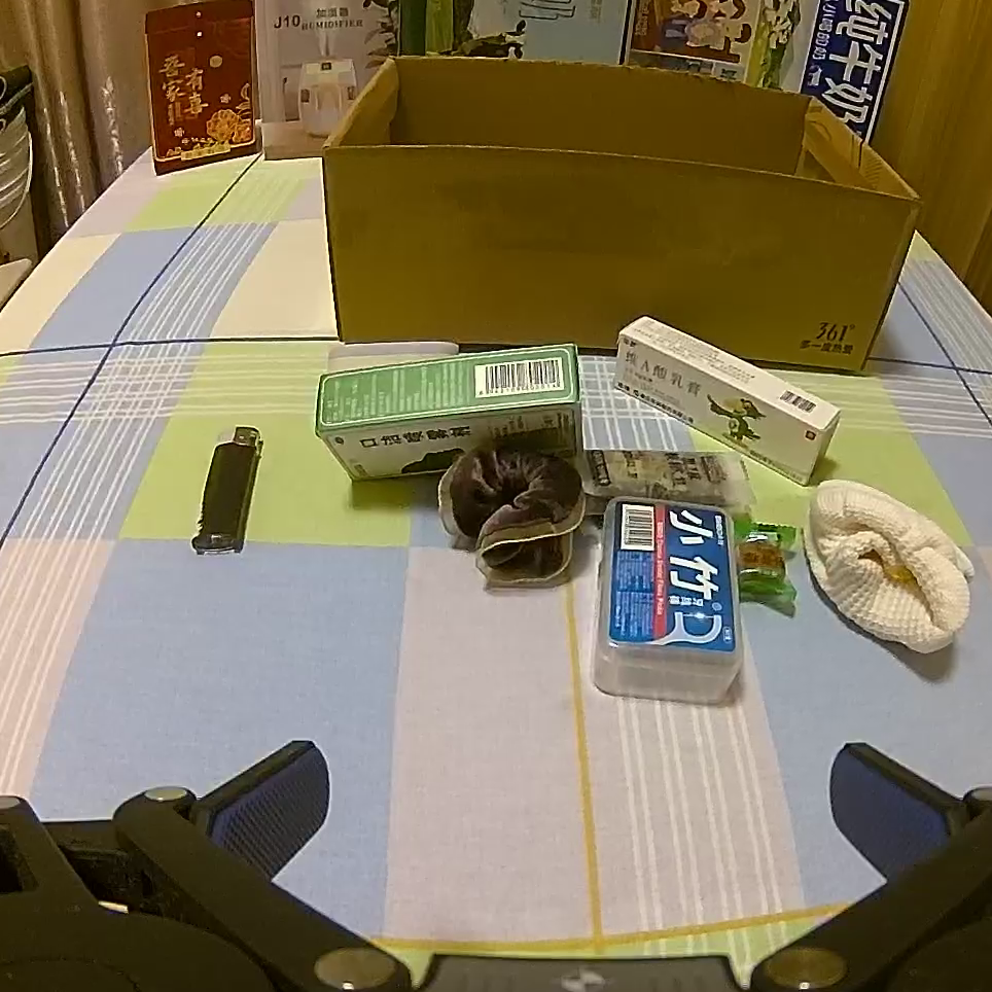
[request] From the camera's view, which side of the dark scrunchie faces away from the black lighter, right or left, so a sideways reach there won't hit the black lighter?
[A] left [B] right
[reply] [B]
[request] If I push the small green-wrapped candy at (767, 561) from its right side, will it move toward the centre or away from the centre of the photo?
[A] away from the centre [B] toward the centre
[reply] [B]
